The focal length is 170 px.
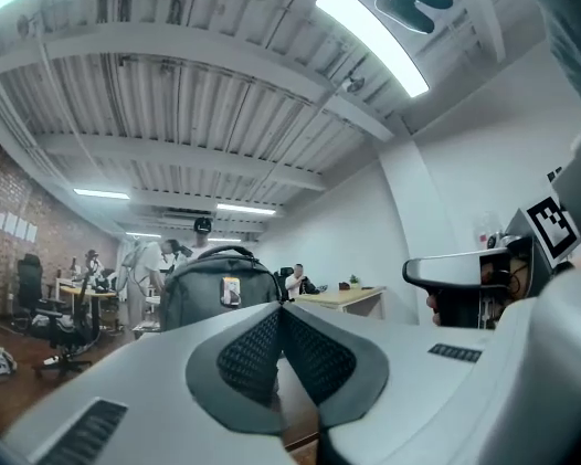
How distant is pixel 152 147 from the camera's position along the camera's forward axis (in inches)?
69.12

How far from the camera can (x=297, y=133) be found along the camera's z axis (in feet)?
7.10

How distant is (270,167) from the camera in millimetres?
2716

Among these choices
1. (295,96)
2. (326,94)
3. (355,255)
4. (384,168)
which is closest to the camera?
(326,94)

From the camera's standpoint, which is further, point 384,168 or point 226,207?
point 226,207

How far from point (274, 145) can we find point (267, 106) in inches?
27.92

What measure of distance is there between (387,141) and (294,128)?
1.39 metres

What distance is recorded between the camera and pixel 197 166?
2.14 meters

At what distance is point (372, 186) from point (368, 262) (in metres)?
1.26

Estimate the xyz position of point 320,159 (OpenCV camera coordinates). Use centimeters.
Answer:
(56.7, -133.2, 285.4)

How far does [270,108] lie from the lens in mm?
1711

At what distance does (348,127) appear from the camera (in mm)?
2121

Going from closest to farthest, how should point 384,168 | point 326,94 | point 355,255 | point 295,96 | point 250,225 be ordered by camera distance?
point 326,94 < point 295,96 < point 384,168 < point 355,255 < point 250,225

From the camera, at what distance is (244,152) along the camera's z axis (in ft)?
7.99

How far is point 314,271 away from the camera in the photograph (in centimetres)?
359.2

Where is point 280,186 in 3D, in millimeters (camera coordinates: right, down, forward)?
(-234, -1043, 3627)

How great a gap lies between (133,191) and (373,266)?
16.340 ft

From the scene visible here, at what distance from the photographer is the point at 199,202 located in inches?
139.79

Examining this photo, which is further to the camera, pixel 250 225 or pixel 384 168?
pixel 250 225

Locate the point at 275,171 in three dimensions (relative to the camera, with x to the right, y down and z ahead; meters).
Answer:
(-0.257, -1.057, 2.761)

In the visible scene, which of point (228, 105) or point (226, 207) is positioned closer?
point (228, 105)

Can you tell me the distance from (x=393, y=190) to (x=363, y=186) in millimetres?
642

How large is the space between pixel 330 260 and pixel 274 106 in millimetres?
2770
